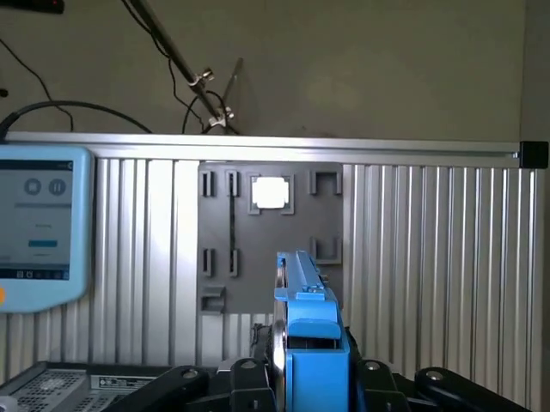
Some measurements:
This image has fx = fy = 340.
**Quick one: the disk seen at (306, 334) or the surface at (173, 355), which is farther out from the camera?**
the surface at (173, 355)

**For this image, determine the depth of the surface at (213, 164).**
19.1 inches

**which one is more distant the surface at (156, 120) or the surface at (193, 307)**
the surface at (156, 120)

